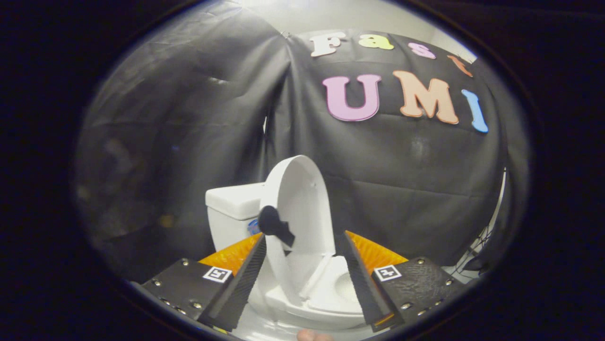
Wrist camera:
1. camera to the white tank at (234, 203) distance pls
Measure in millimetres.
232 mm
2. how far away is the surface at (335, 80) from the camera in this shot
Measure in millimetres.
728 mm
3. Not the pixel distance, the real one: how far is the surface at (397, 271) from the white tank at (234, 203)? Measure in millimetres.
241 mm
